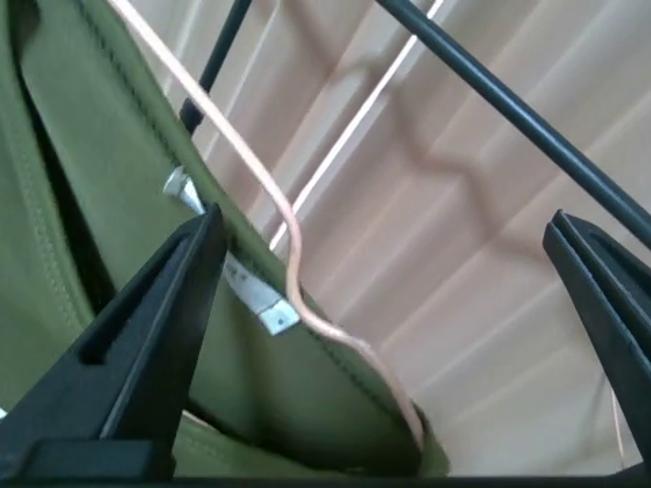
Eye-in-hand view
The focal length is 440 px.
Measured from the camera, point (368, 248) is 31.0 in away.
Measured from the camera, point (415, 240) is 28.8 in away.
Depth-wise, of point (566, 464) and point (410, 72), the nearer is point (410, 72).
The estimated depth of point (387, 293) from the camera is 31.6 in.
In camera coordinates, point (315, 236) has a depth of 33.1 in.
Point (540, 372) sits 27.5 in from the camera.
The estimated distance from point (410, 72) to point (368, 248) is 12.0 in.
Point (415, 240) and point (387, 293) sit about 4.9 in from each other.
